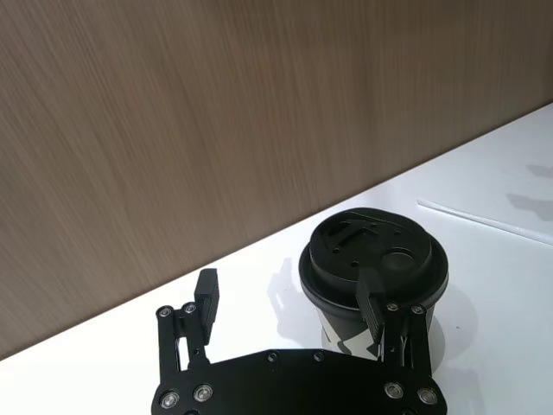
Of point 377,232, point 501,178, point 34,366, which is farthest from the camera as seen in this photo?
point 501,178

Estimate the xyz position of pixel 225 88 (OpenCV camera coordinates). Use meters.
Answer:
(-0.049, -0.120, 0.337)

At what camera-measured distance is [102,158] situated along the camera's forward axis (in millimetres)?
311

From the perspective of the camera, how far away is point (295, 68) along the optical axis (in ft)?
1.181

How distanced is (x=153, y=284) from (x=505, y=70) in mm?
579

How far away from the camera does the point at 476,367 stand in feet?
0.765

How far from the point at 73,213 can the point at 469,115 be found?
1.790 ft

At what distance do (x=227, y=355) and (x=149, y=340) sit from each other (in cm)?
9.0

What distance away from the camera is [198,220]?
1.249 feet

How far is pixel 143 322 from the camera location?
1.138 ft

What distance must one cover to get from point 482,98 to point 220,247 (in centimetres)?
44.9

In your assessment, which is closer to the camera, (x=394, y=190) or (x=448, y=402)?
(x=448, y=402)

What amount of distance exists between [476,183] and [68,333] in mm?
507

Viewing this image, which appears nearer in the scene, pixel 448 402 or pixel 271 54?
pixel 448 402

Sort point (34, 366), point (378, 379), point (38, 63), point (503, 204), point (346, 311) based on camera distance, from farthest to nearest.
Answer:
1. point (503, 204)
2. point (34, 366)
3. point (38, 63)
4. point (346, 311)
5. point (378, 379)

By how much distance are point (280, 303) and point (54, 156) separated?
0.792 feet

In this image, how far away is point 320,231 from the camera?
21.8cm

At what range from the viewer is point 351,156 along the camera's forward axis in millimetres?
443

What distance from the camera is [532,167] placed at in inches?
17.27

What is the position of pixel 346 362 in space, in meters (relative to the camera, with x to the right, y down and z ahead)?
(0.023, 0.051, 0.112)

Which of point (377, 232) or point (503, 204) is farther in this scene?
point (503, 204)

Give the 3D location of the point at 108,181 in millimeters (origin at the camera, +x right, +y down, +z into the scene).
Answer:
(-159, -26, 321)

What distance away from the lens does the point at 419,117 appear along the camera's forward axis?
469 mm
